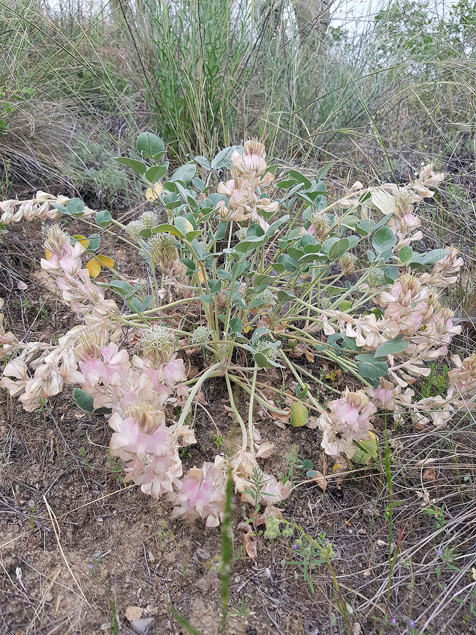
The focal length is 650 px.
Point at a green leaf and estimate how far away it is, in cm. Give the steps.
Pixel: (88, 402)
Edges: (73, 392), (104, 414)
Span in pixels = sqrt((104 - 73)**2 + (414 - 392)**2) = 38 px
Physical span ~ 2.9 cm
Depth = focal length * physical span / span in pixels = 650 * 2.9 / 38 = 49.6 cm
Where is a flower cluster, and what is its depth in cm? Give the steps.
Pixel: (248, 186)
Edges: (245, 219), (251, 139)
Span in pixels = sqrt((251 - 245)**2 + (219 - 139)**2) = 80 px
Physical span ~ 6.8 cm
Depth = focal length * physical span / span in pixels = 650 * 6.8 / 80 = 55.2 cm
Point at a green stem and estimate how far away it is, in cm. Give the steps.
Pixel: (196, 388)
Edges: (178, 426), (217, 362)
Span in pixels = sqrt((217 - 178)**2 + (426 - 362)**2) = 75 px
Physical span ~ 6.6 cm
Depth = focal length * physical span / span in pixels = 650 * 6.6 / 75 = 57.2 cm
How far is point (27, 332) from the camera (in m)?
0.695
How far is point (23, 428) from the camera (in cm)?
60.8
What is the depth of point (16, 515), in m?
0.542
